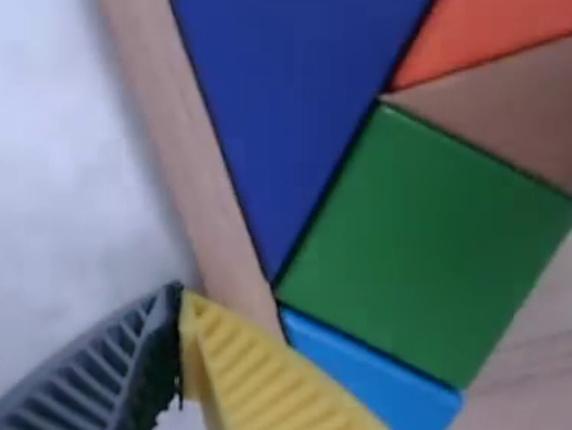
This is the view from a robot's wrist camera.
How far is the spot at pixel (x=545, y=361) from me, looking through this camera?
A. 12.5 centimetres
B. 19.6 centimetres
A.

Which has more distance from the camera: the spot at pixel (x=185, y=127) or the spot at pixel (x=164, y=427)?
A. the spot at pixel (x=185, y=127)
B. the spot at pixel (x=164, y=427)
B.

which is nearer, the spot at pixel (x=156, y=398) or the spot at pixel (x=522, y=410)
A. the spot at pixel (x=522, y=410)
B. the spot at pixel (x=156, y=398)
B.

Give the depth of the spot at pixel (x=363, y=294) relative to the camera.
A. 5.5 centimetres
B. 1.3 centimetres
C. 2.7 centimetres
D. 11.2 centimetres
D.

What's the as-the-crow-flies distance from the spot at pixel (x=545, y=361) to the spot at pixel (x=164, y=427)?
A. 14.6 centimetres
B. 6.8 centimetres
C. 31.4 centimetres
B.

